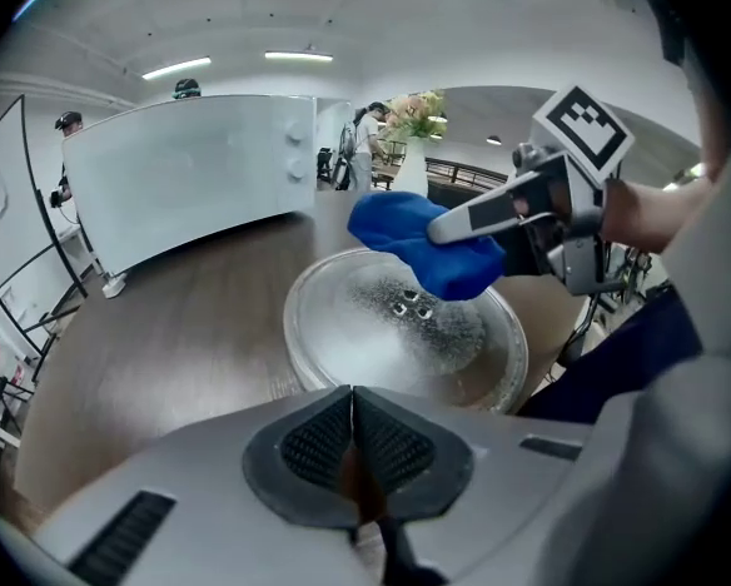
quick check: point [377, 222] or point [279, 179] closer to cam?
point [377, 222]
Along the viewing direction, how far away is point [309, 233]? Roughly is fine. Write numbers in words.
thirty-four centimetres
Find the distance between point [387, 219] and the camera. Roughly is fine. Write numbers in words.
nineteen centimetres
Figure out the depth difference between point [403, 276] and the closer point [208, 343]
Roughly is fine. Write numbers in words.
ten centimetres
